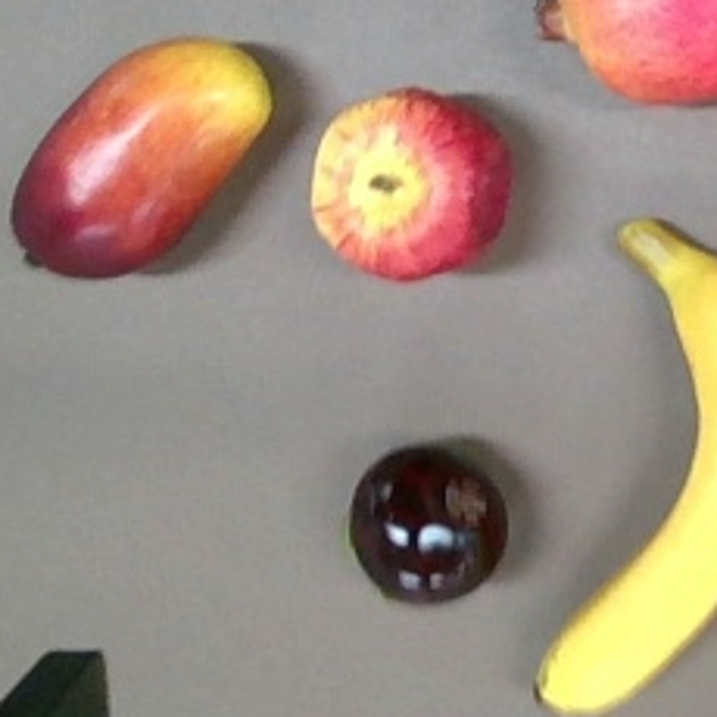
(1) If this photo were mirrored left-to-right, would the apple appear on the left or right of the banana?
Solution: right
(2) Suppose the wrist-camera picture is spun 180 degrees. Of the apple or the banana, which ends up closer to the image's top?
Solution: the banana
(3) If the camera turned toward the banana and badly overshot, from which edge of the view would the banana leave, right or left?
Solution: left
